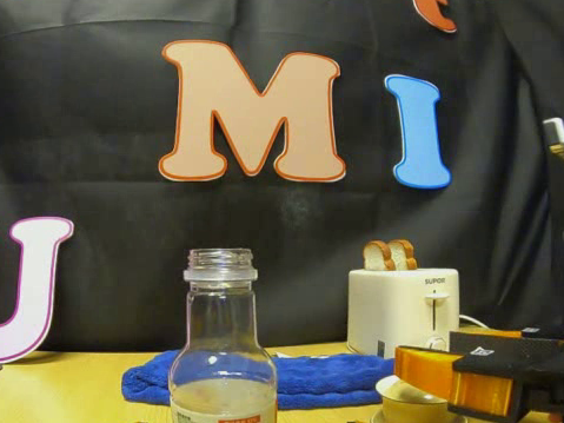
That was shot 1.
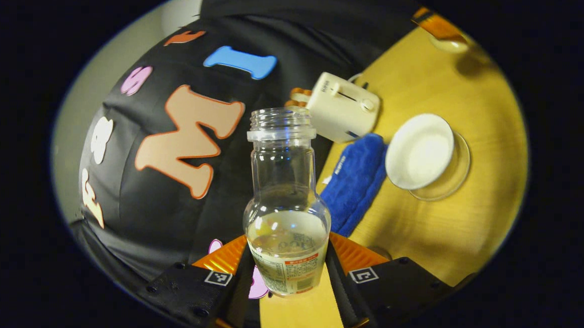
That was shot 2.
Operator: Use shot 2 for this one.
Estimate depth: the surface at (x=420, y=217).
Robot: approx. 117 mm
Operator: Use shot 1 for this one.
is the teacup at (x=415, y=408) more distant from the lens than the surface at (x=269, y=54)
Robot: no
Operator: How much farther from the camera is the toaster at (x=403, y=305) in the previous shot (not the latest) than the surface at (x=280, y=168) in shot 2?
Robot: 385 mm
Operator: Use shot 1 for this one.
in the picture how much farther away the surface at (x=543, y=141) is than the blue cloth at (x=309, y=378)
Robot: approx. 387 mm
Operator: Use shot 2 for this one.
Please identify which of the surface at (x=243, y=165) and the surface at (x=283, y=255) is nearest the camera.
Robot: the surface at (x=283, y=255)
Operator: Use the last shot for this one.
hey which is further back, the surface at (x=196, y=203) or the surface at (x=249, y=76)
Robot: the surface at (x=249, y=76)
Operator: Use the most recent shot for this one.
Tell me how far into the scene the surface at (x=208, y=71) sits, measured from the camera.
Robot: approx. 443 mm
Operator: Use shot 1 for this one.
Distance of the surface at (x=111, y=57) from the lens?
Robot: approx. 609 mm
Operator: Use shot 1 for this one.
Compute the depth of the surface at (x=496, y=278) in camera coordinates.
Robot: approx. 746 mm
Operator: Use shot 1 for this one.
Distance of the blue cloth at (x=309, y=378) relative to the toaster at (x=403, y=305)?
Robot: approx. 177 mm
